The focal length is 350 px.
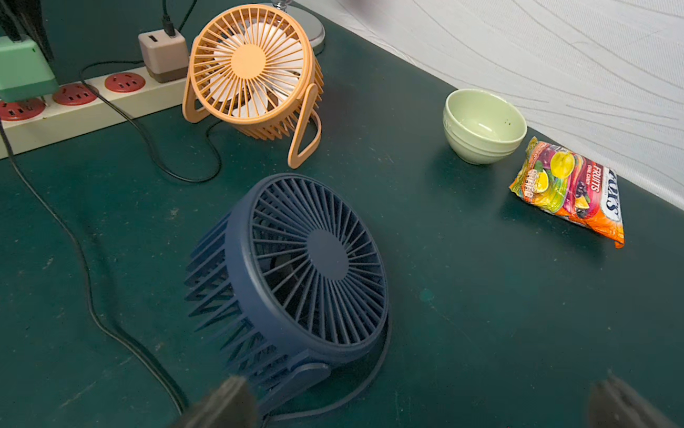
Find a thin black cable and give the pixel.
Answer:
(79, 251)

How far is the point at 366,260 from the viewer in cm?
29.8

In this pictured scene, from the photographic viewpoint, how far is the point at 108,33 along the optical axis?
0.585 m

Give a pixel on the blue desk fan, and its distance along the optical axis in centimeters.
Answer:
(303, 274), 23.4 centimeters

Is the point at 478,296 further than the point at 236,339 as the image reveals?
Yes

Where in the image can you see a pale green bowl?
(483, 125)

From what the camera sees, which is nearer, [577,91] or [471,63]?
[577,91]

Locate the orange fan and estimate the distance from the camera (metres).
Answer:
(249, 60), 0.405 metres

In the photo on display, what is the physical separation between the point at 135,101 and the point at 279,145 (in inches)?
6.31

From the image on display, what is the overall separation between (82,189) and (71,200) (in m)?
0.014

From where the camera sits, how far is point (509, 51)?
1.763 feet

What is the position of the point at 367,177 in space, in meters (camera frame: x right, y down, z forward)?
(0.036, -0.043, 0.448)

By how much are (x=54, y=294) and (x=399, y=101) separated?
45.6 cm

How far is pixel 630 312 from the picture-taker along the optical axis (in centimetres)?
35.0

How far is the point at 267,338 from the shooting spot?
209 mm

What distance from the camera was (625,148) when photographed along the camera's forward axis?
0.495 metres

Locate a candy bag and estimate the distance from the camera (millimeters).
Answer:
[571, 188], 409 millimeters

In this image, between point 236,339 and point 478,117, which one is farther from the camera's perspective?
point 478,117

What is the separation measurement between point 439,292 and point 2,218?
1.283 ft

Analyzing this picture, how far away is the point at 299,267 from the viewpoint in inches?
9.23

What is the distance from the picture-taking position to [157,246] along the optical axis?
0.363 metres

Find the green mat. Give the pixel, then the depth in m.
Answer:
(528,328), 0.333 m

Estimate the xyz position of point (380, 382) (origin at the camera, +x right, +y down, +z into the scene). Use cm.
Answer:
(3.5, 12.9, 29.6)
